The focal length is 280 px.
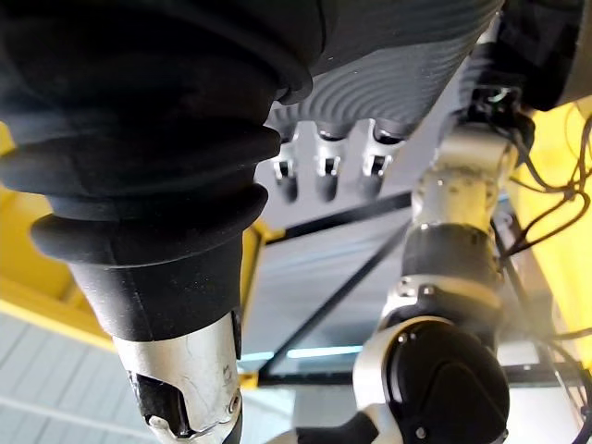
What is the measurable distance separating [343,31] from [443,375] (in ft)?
0.654

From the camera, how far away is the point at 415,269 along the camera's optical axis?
254 mm

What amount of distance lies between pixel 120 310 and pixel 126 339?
0.012 m

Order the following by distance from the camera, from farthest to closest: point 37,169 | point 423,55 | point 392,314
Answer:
point 392,314 → point 423,55 → point 37,169

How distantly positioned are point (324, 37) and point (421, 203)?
26.2cm

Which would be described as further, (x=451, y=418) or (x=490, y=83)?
(x=490, y=83)

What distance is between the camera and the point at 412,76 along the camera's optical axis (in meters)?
0.088

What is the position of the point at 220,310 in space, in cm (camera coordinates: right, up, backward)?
(-2.0, -2.3, -8.4)

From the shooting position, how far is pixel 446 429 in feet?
0.562

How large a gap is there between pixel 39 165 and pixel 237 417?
105 millimetres

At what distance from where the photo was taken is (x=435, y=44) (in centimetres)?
7.5

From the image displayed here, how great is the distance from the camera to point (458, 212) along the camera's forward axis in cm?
26.5

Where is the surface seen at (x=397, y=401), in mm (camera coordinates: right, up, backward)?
(69, -107, -176)

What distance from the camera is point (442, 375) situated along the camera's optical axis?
0.179 meters

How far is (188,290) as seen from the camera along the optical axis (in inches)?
3.00

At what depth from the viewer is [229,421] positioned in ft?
0.352

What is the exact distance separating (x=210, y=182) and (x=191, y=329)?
0.047 metres

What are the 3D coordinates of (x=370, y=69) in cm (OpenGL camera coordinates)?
(2.5, 4.9, -8.4)

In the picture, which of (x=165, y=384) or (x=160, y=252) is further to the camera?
(x=165, y=384)

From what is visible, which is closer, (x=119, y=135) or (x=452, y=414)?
(x=119, y=135)

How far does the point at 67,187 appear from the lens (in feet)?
0.172

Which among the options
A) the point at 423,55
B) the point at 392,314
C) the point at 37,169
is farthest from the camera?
the point at 392,314
